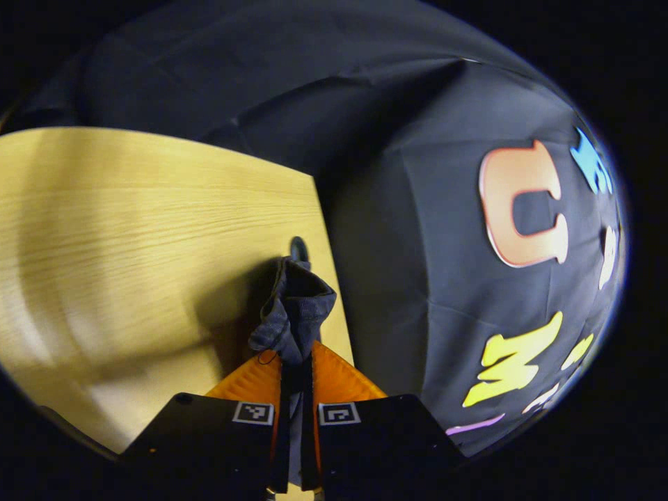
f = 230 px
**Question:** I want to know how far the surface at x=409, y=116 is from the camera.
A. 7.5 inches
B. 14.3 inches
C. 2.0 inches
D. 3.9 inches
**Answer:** B. 14.3 inches

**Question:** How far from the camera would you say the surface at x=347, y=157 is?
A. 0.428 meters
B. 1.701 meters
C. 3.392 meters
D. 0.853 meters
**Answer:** A. 0.428 meters

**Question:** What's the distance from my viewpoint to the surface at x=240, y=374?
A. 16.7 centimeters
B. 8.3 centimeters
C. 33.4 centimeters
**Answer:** B. 8.3 centimeters

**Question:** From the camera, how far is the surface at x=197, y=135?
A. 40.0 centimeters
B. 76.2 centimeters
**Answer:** A. 40.0 centimeters

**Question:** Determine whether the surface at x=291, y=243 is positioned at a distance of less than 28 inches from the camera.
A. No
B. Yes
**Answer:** B. Yes

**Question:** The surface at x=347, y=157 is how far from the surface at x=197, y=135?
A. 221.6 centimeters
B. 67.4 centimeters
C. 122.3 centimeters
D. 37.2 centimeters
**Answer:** D. 37.2 centimeters

